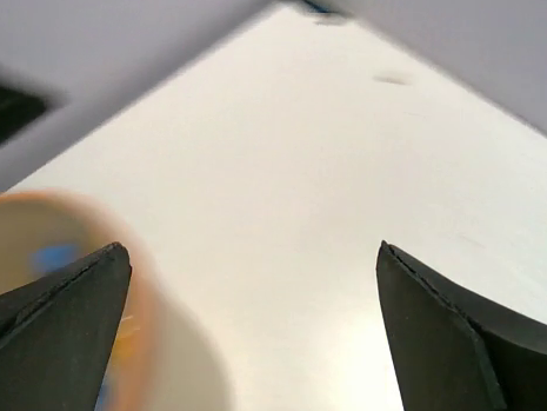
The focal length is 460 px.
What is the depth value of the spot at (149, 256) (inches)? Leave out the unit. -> 23.0
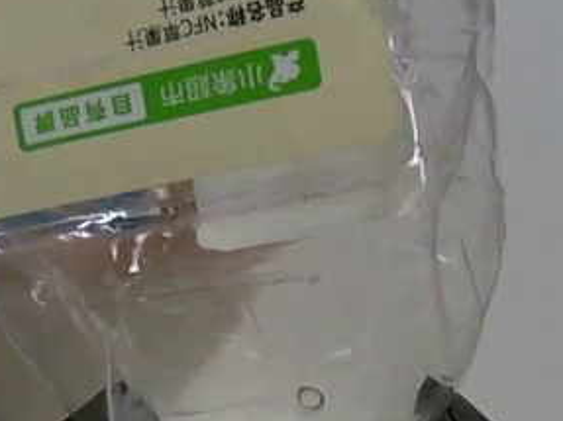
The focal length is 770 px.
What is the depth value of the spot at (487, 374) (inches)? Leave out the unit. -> 20.3
